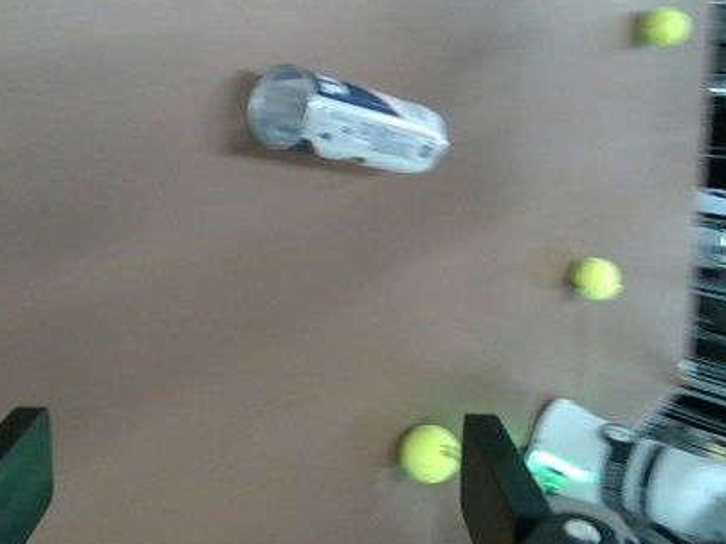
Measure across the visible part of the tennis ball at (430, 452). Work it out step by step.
Actual size ≈ 6.6 cm
Edges: (430, 426), (430, 483)
Size in the image = 483 - 426 = 57 px
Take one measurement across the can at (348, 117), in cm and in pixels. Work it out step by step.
Actual size ≈ 7.2 cm
Edges: (341, 160), (355, 85)
Size in the image = sqrt((355 - 341)^2 + (160 - 85)^2) = 76 px
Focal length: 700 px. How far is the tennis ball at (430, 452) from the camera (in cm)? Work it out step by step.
Distance = focal length * actual size / size in the image = 700 * 6.6 / 57 = 81.1 cm
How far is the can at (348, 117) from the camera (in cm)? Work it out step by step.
Distance = focal length * actual size / size in the image = 700 * 7.2 / 76 = 66.3 cm
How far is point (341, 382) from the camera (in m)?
0.770
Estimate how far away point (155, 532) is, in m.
0.616
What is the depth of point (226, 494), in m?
0.670
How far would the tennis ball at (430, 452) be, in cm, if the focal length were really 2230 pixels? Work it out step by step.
Distance = focal length * actual size / size in the image = 2230 * 6.6 / 57 = 258.2 cm
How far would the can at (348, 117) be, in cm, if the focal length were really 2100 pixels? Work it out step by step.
Distance = focal length * actual size / size in the image = 2100 * 7.2 / 76 = 198.9 cm
